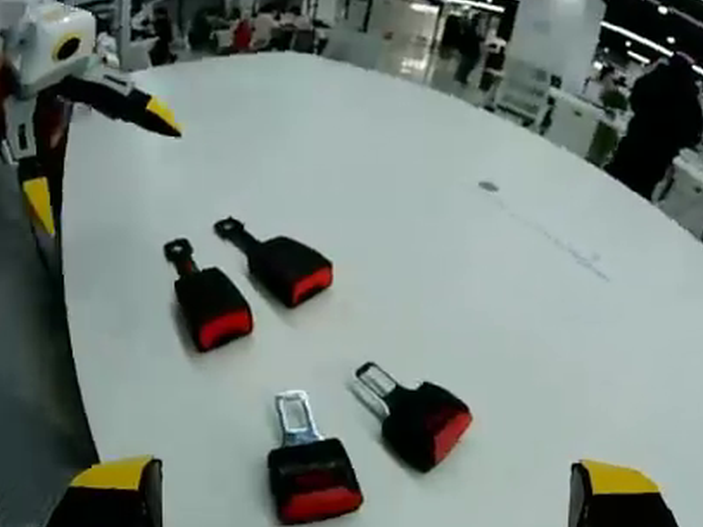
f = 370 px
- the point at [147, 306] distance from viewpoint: 29.2 cm.
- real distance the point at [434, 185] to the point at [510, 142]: 45.4 cm.
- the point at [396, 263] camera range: 38.5 cm.
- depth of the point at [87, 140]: 57.6 cm.
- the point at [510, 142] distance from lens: 85.0 cm.
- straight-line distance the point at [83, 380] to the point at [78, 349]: 3.4 cm.
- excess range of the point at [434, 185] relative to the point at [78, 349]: 31.0 cm.
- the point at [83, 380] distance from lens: 22.2 cm.
